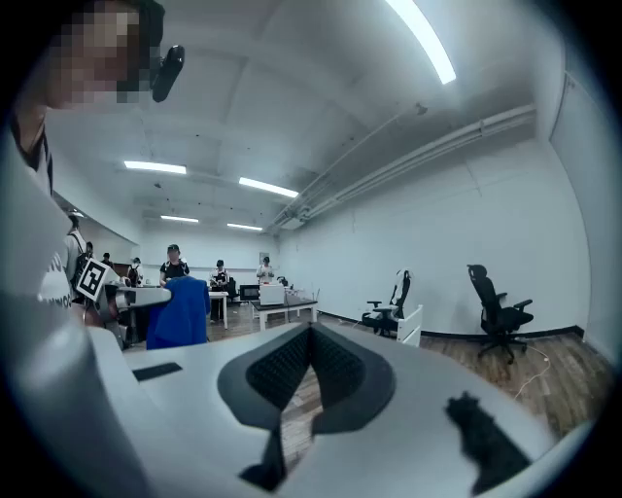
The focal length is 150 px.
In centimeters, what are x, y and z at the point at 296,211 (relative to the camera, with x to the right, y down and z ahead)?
(-55.2, -125.4, 457.3)

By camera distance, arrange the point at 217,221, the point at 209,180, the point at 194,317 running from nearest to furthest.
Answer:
1. the point at 194,317
2. the point at 209,180
3. the point at 217,221

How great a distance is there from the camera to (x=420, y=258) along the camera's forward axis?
83.59 inches

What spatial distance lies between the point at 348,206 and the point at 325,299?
260.0 centimetres

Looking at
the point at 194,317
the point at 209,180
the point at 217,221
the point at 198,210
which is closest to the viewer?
the point at 194,317

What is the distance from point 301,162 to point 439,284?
12.067ft

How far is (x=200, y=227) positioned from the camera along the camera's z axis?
497.9 centimetres

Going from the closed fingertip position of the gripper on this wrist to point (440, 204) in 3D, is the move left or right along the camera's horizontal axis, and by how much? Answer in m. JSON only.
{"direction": "right", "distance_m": 2.034}

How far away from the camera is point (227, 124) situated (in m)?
1.946

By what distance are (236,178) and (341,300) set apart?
4.143 meters

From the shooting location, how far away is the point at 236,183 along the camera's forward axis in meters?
3.383

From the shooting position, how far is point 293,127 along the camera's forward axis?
226.5 centimetres

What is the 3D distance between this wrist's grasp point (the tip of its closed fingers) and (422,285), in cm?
268.6

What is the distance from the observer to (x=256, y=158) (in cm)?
286.8

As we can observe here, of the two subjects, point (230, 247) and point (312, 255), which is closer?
point (312, 255)

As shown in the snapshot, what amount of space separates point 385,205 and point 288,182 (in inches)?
103.73

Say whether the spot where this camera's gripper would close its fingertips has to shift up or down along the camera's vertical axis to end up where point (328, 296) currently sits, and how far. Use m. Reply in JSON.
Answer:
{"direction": "down", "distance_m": 1.193}

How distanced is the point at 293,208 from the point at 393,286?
11.871ft

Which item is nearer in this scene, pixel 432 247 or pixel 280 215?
pixel 432 247

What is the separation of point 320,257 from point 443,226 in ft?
10.432

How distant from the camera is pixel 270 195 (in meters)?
4.080

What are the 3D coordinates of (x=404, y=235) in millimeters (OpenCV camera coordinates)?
(1619, -268, 2381)

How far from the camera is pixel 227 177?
3278 millimetres

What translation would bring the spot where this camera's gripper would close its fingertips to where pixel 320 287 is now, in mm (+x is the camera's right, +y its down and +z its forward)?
(185, 1031, 4161)

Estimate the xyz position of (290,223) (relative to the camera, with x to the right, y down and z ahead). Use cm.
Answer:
(-82.7, -94.7, 494.4)

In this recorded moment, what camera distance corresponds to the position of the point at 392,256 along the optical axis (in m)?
2.563

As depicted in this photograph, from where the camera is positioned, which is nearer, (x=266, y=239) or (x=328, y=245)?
(x=328, y=245)
